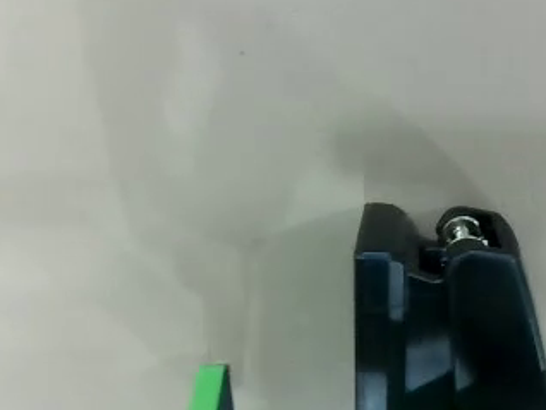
The distance from the camera to the small black stapler-like bar at (x=447, y=330) is 114 millimetres.
The distance from the camera to point (x=43, y=189) is 158 millimetres.
Point (x=23, y=362) sits 178 millimetres from the camera.
The segment joining the small black stapler-like bar at (x=447, y=330) and point (x=370, y=366) has a length of 16 millimetres.
